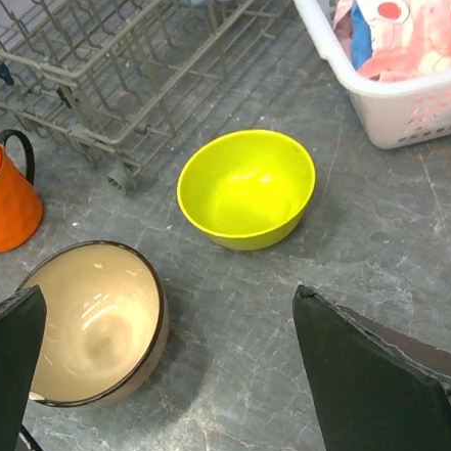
Q1. If the gripper moves 0.15m straight forward, do its fingertips undershoot the position level with the lime-green bowl near (x=249, y=177)? Reply YES or NO.
A1. YES

Q2. Which horizontal way, in image terms, does the lime-green bowl near (x=249, y=177) need to be moved to align with the gripper?
A2. left

